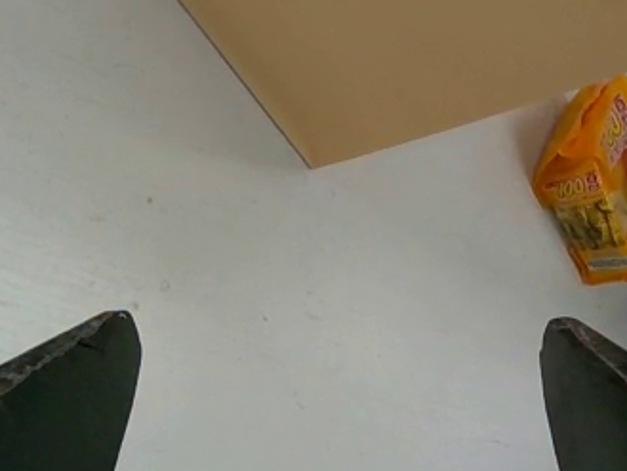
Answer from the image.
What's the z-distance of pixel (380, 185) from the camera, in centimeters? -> 51.5 cm
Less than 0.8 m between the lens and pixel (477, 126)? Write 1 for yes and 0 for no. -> 1
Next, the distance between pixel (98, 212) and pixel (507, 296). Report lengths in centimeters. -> 34.9 cm
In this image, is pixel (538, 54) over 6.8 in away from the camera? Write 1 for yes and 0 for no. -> 1
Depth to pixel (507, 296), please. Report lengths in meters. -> 0.597 m
